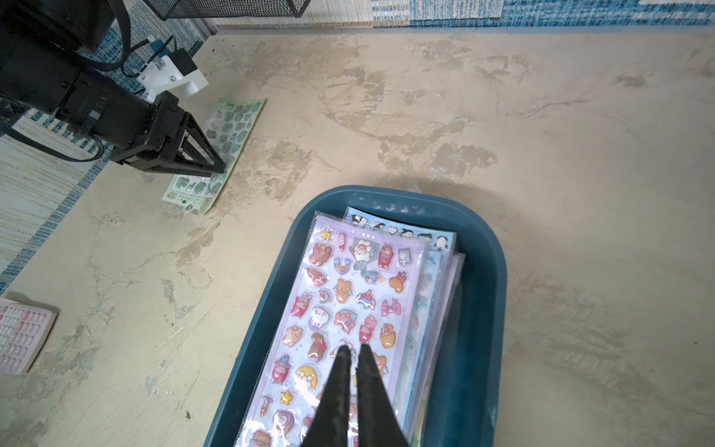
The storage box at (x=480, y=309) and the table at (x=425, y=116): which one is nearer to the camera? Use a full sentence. When the storage box at (x=480, y=309) and the table at (x=425, y=116) are compared by distance to the camera, the closer is the storage box.
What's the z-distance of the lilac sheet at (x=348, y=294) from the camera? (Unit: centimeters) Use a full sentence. The lilac sheet at (x=348, y=294) appears at a camera distance of 20.6 centimeters.
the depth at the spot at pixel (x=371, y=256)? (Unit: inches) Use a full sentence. Relative to the camera, the spot at pixel (x=371, y=256) sits at a depth of 8.4 inches.
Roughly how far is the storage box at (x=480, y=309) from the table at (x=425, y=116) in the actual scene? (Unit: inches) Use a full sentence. Measured point to point, the storage box at (x=480, y=309) and the table at (x=425, y=116) are 8.6 inches apart.
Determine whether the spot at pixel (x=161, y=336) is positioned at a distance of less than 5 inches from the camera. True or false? false
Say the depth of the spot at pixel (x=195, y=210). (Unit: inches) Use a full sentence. The spot at pixel (x=195, y=210) is at a depth of 14.0 inches.
